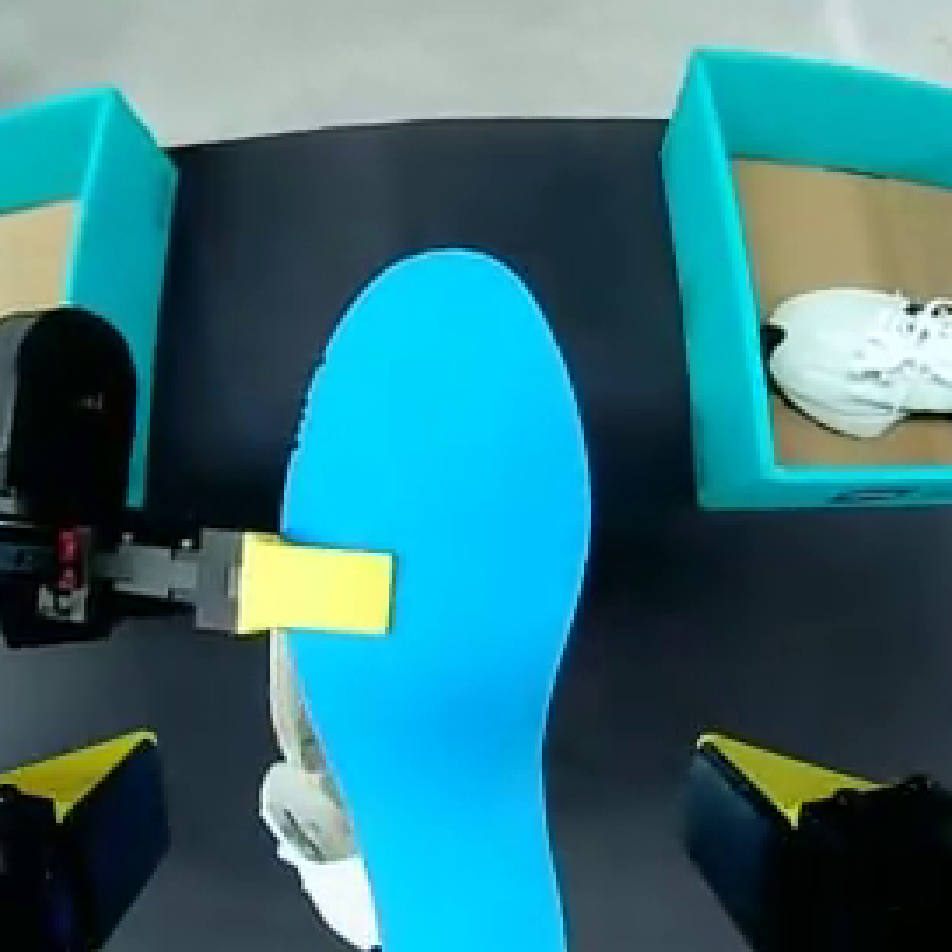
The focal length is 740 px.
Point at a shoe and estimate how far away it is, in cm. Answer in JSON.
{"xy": [866, 362], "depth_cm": 42.0}
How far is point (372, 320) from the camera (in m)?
0.22
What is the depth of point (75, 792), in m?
0.08
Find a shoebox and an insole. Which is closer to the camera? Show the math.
Shoebox: pixel (813, 176), depth ≈ 52.9 cm
Insole: pixel (439, 460), depth ≈ 20.3 cm
Compare the depths: 20.3 < 52.9
Closer to the camera: insole
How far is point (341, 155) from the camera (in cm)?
57.1
